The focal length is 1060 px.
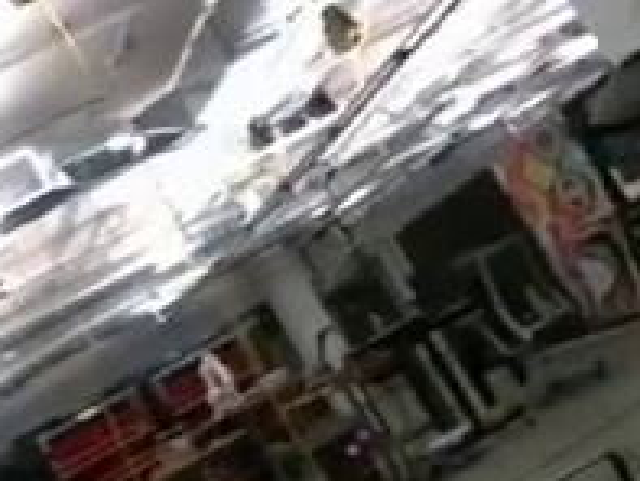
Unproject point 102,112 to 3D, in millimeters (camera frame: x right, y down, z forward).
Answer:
(-947, -558, 4549)

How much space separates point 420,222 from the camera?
5136 mm

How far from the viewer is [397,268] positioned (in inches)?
199.09

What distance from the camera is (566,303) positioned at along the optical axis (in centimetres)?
515.9

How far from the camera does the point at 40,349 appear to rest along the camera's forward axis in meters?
4.587

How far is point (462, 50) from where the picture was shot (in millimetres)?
5289

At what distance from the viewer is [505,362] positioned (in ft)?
16.619

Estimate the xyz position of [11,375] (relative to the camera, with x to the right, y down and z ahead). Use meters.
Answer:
(-1.376, 0.593, 4.531)

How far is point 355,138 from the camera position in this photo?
16.809 ft

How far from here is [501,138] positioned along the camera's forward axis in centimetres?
528.5

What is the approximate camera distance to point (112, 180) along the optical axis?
15.798 ft

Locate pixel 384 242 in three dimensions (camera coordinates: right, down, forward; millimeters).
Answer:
(266, 17, 5076)
